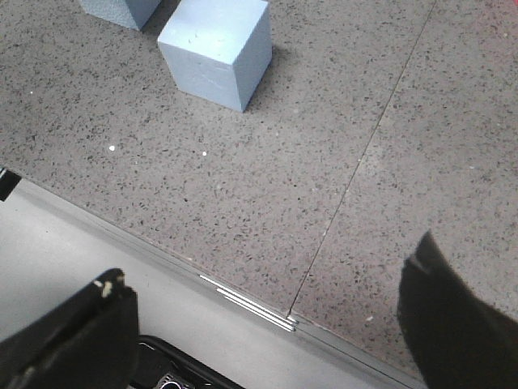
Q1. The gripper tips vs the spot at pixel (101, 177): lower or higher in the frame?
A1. In the frame, the gripper tips appear lower than the spot at pixel (101, 177).

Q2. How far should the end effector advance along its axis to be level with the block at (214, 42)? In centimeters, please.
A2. 19.0 cm.

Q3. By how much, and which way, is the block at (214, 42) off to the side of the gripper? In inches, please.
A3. Estimate: 1.3 in left.

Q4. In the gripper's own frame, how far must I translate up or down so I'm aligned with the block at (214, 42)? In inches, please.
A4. Go 2.6 in up.

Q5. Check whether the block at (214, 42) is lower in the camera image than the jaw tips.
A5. No.

